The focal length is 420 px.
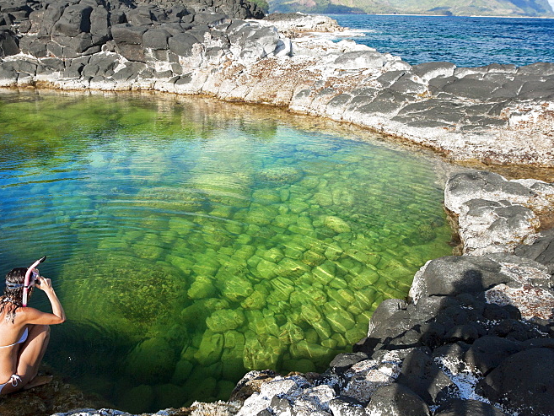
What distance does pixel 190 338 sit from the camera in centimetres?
573

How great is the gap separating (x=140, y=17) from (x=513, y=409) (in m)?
27.0

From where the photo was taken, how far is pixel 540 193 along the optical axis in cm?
940

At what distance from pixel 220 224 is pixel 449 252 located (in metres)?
4.40

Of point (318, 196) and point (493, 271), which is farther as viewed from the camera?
point (318, 196)

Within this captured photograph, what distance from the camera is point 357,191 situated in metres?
10.3

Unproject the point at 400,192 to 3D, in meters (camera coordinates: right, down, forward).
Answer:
(2.98, -0.39, 10.45)

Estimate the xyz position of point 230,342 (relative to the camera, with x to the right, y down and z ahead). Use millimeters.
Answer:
(-641, 1795, 5762)

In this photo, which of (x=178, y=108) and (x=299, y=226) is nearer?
(x=299, y=226)

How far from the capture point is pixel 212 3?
151 feet

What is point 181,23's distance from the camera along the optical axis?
25507 millimetres

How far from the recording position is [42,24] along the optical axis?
24.0 m

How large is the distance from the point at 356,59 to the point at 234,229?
13.9 m

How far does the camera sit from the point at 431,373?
13.3 feet

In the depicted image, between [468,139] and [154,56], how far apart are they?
55.9 feet

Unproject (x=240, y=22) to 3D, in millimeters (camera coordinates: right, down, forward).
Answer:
(-2149, -10873, 23866)

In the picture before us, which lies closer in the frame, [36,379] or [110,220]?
[36,379]

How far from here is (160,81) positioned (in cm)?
2231

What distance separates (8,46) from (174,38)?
10173 millimetres

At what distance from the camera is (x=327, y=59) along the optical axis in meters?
20.5

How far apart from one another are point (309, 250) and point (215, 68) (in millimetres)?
16791

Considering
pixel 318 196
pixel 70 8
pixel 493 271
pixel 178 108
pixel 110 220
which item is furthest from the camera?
pixel 70 8

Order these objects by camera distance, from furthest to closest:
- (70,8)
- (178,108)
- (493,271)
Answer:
(70,8)
(178,108)
(493,271)
